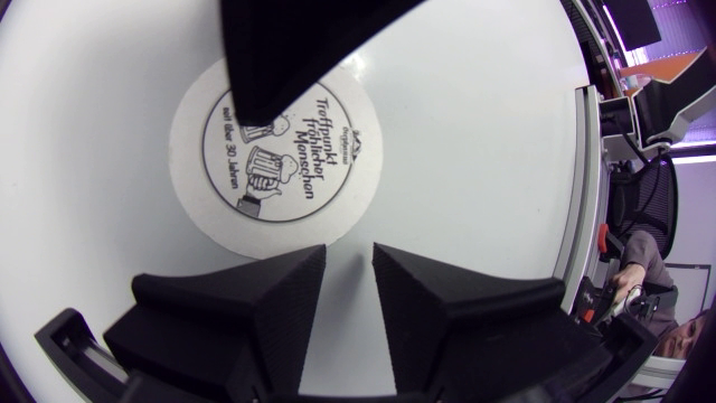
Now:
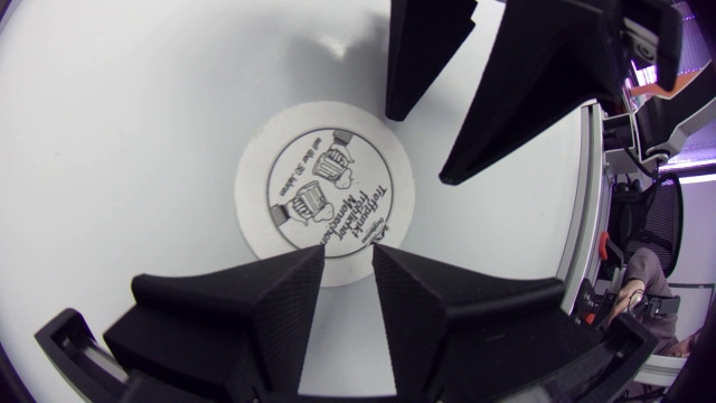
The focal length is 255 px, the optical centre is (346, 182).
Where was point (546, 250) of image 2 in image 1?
[543, 247]
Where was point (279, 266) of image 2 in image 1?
on the gripper
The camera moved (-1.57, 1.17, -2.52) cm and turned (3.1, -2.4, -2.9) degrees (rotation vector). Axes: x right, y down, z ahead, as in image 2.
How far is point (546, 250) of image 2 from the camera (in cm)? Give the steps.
Match in image 1: (543, 247)
Lens distortion: too large to triangulate
Depth ≈ 20.0 cm
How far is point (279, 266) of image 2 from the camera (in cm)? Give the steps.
Match in image 1: it moves with the camera, so can't triangulate
Depth ≈ 7.5 cm
